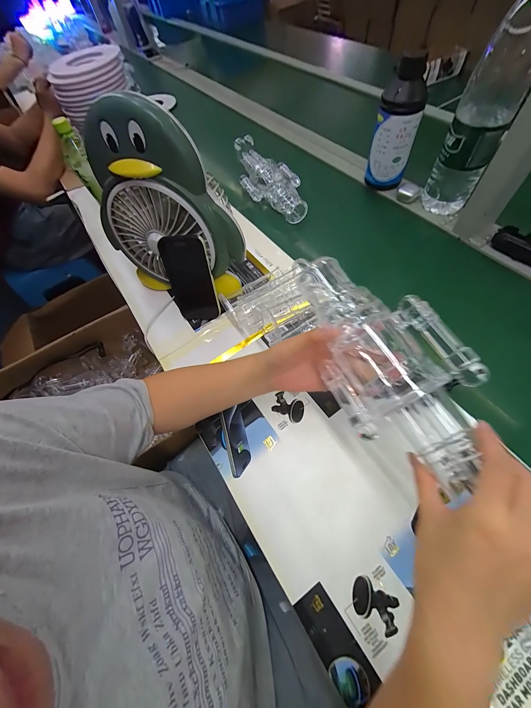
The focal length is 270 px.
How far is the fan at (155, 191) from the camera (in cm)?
44.5
